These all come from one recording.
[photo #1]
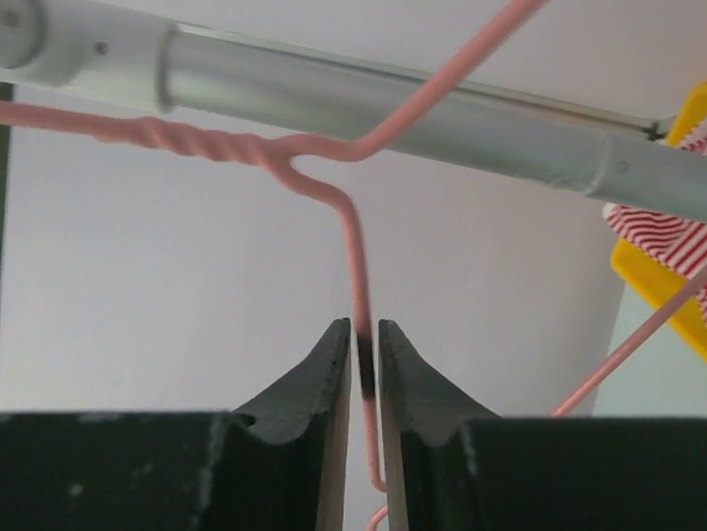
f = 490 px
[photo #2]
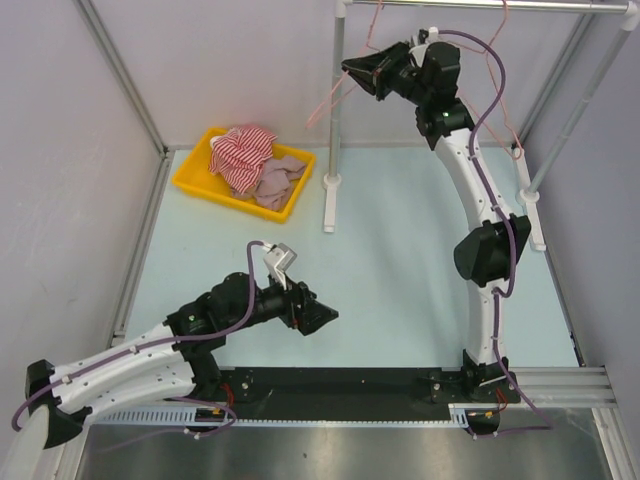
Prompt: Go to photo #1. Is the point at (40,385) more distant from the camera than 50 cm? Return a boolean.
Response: true

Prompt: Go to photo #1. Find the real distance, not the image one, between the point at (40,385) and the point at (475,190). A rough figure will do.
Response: about 74 cm

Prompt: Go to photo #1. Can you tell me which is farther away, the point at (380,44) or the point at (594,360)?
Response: the point at (594,360)

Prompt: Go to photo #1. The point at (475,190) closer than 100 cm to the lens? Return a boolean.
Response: true

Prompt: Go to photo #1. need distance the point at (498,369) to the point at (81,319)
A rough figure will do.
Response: about 66 cm

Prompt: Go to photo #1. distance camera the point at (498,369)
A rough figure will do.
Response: about 79 cm

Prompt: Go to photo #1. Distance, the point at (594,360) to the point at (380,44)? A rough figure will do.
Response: about 59 cm

